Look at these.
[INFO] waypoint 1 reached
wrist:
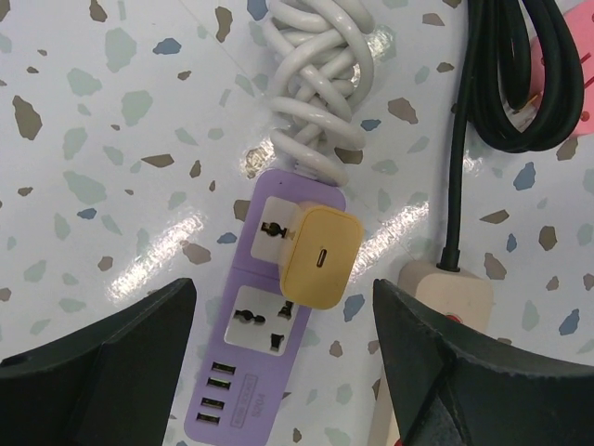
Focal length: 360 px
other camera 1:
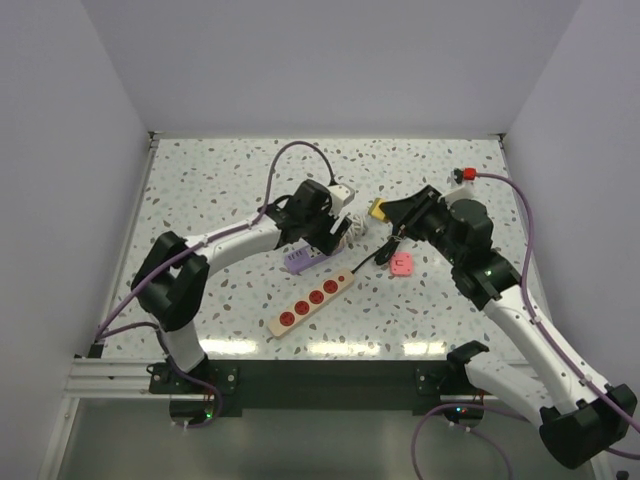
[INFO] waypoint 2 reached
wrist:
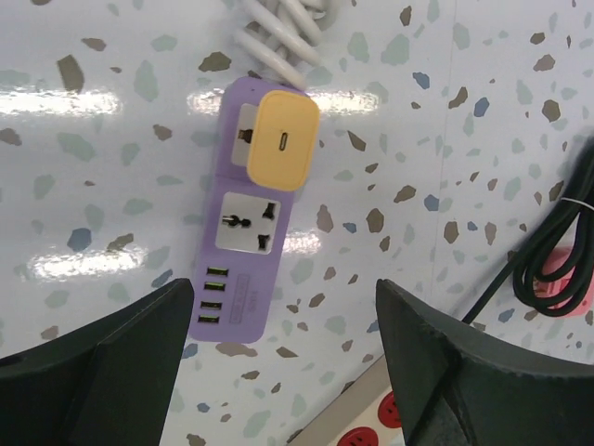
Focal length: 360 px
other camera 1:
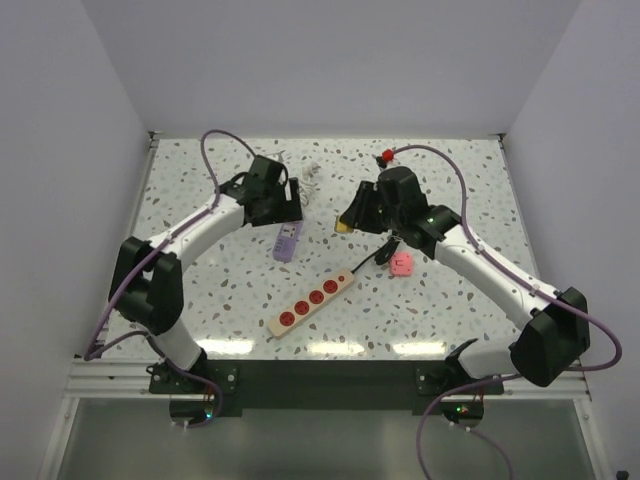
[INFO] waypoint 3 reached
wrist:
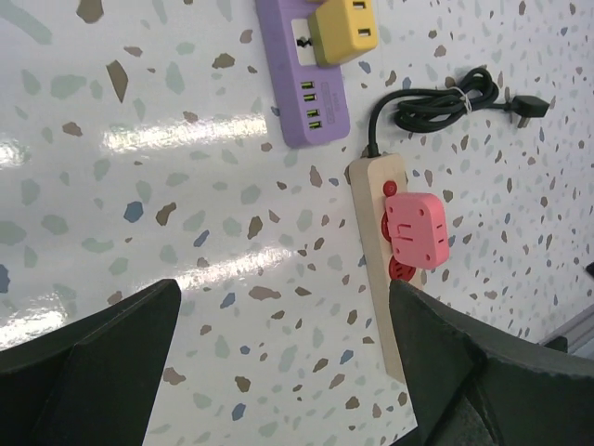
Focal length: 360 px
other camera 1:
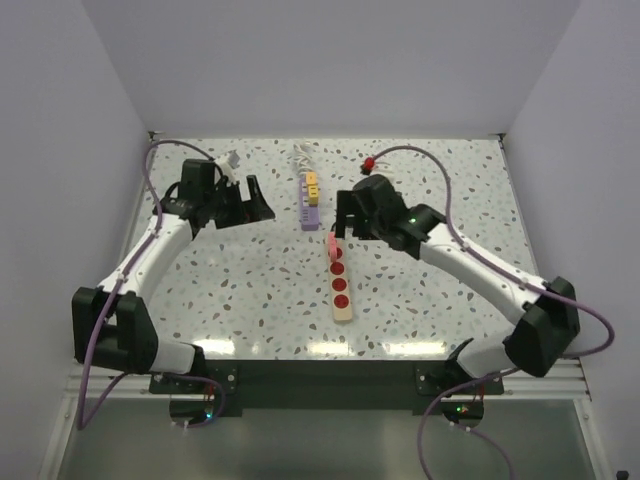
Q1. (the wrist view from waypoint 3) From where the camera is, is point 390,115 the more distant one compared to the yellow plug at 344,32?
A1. yes

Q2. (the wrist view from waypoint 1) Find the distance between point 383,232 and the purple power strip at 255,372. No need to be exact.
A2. 11 cm

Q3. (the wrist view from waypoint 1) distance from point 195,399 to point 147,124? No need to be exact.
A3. 16 cm

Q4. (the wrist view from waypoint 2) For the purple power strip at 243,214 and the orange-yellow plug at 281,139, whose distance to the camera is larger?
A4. the purple power strip

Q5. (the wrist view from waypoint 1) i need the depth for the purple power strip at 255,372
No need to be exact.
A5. 20 cm

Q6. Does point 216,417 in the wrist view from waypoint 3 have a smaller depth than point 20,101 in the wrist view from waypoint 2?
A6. no

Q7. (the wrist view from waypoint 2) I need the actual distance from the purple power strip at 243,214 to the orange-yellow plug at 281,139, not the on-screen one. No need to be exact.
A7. 6 cm

